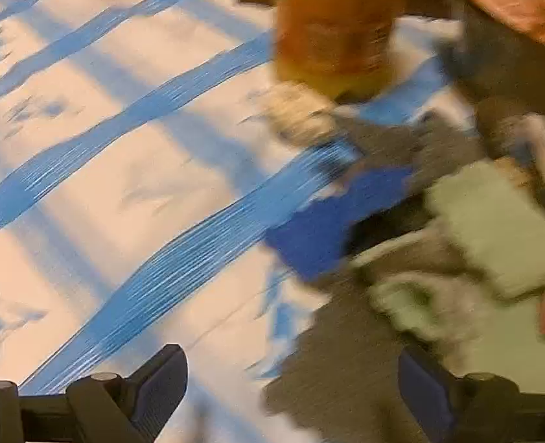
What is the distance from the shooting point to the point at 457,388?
0.323ft

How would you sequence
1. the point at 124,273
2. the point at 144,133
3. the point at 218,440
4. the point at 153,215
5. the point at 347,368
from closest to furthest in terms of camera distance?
the point at 218,440, the point at 347,368, the point at 124,273, the point at 153,215, the point at 144,133

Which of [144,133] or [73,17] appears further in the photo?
[73,17]

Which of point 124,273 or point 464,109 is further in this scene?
point 464,109

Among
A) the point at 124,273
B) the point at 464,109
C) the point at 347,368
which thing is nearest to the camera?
the point at 347,368

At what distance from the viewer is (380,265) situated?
0.215 m

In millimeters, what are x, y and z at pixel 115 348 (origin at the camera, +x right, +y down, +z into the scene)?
(-74, 59, 215)

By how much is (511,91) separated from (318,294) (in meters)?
0.208

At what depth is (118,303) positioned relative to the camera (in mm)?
229

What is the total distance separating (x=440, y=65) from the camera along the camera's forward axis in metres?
0.364

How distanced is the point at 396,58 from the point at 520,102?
0.354 feet

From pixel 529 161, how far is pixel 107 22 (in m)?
0.342

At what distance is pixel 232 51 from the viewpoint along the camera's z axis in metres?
0.356

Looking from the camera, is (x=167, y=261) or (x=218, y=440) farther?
(x=167, y=261)

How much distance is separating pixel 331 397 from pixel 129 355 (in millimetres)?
95

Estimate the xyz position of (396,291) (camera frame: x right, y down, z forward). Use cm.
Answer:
(5.6, 3.2, 21.4)

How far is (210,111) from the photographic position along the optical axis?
0.314 metres

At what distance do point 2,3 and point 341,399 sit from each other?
0.474 meters

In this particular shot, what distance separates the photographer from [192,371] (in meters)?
0.212

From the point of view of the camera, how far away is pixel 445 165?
0.670ft

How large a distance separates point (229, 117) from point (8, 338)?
192mm

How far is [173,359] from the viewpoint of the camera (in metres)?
0.138

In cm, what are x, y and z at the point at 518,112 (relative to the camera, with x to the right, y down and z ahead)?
(15.2, -6.9, 26.9)
